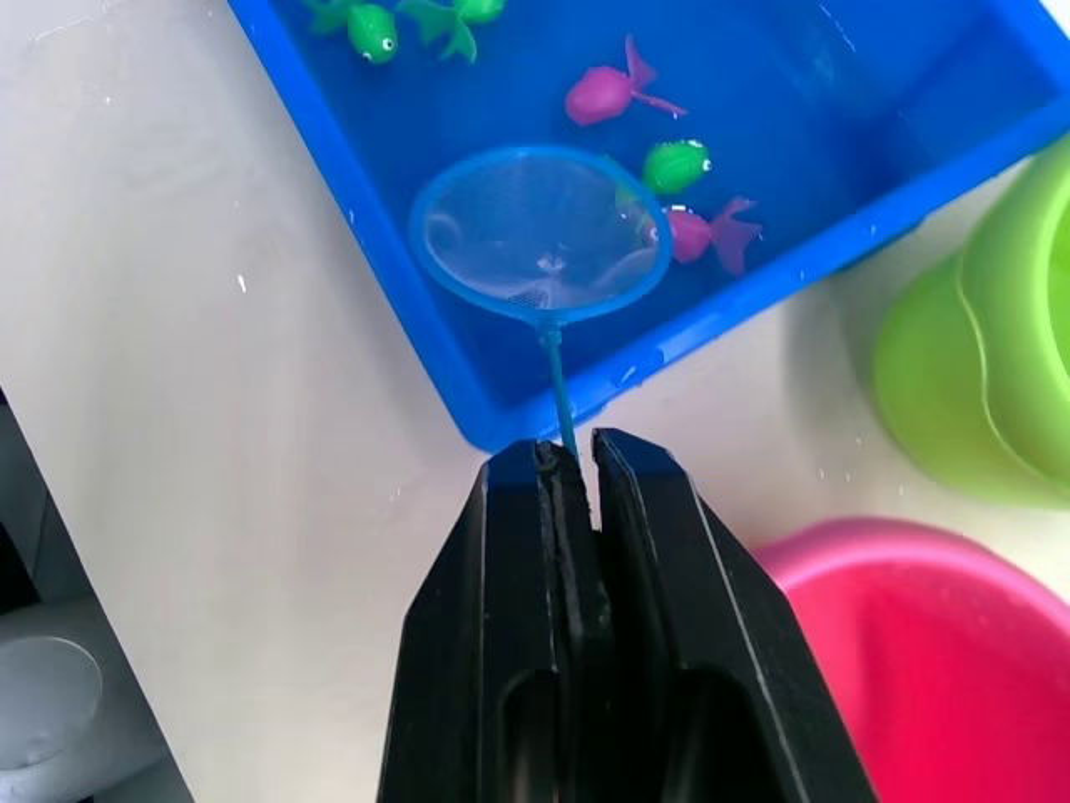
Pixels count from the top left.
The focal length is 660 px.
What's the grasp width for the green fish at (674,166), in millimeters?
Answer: 17mm
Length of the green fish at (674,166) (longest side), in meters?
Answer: 0.026m
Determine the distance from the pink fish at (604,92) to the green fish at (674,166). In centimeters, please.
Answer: 3.7cm
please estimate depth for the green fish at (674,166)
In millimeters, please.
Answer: 233mm
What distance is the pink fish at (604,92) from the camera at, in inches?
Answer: 9.3in
